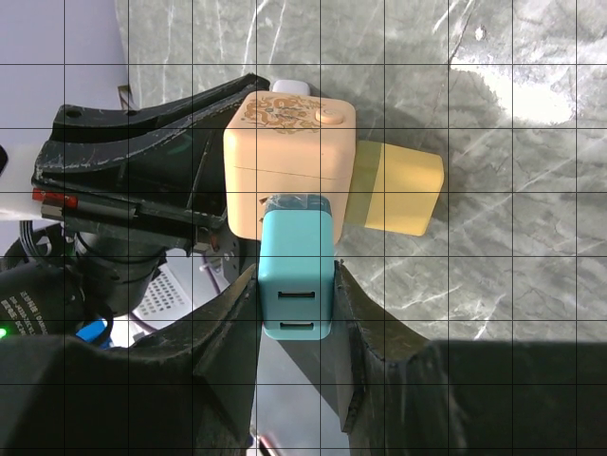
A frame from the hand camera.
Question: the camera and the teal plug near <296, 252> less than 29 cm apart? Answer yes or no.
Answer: Yes

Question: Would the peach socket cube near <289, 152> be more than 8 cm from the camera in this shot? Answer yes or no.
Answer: Yes

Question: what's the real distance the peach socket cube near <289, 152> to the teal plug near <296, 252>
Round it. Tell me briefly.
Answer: They're about 4 cm apart.

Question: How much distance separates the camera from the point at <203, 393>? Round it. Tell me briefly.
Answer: The depth is 6 cm.

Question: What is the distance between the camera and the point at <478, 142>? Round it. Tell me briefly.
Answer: About 17 cm from the camera.

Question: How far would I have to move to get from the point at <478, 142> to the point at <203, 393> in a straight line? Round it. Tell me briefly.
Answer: About 16 cm.

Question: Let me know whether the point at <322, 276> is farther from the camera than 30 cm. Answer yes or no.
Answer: No

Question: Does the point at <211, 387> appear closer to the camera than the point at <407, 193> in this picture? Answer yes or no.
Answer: Yes

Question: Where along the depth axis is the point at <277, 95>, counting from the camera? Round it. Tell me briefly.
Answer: Roughly 18 cm from the viewpoint.

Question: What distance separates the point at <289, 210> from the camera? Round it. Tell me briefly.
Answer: Estimated at 15 cm.

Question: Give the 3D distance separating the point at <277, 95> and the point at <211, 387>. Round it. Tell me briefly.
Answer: My estimate is 14 cm.

